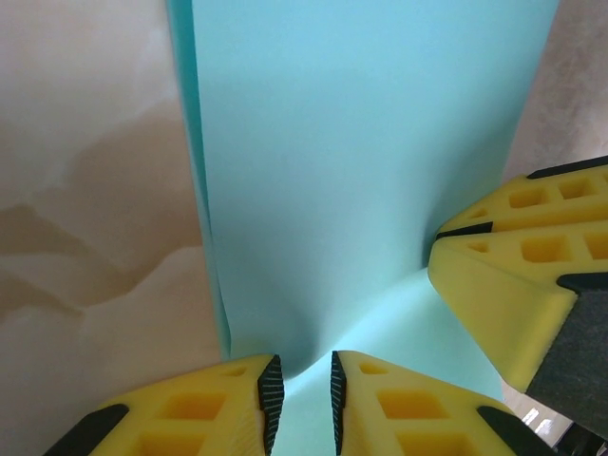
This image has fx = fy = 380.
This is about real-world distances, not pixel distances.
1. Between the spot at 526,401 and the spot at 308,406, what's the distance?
approximately 7.3 in
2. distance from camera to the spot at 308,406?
approximately 4.1 in
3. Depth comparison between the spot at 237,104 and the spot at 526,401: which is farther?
the spot at 526,401
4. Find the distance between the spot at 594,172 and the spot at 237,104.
approximately 4.1 in
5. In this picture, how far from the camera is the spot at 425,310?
approximately 4.9 in
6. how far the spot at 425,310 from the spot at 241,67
approximately 3.7 in
